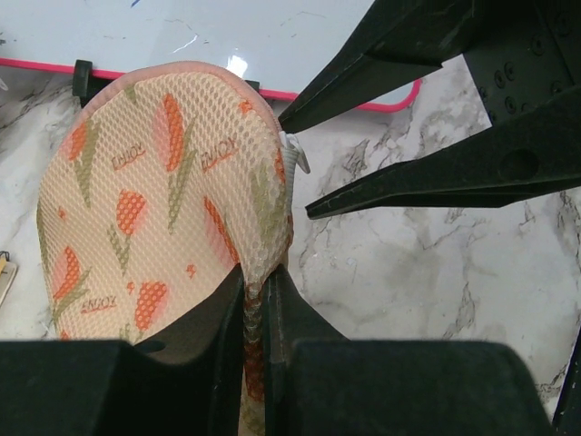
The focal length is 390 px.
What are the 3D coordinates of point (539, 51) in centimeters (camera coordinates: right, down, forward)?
(7.3, -4.9, 11.7)

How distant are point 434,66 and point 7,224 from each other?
328 mm

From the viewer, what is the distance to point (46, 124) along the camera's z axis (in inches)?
13.85

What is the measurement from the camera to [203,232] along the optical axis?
0.507 ft

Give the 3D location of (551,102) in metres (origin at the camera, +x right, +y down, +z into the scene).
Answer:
(0.057, -0.026, 0.088)

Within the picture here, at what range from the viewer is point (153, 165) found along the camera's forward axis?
16.6 centimetres

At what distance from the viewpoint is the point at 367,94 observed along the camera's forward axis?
155 millimetres

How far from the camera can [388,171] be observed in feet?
0.414

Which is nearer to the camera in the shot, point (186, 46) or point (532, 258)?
point (532, 258)

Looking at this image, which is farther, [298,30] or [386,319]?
[298,30]

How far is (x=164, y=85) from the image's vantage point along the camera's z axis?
0.514 feet

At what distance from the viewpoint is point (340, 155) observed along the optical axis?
0.348m

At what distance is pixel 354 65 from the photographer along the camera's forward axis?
12.9 centimetres

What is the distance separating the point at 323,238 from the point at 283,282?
19.6 cm

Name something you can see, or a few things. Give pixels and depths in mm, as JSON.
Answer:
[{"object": "laundry bag", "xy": [152, 209], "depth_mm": 169}]

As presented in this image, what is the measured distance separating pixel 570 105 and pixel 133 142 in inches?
6.08

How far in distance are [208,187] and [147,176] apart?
41 millimetres

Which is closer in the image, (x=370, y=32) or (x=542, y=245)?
(x=370, y=32)
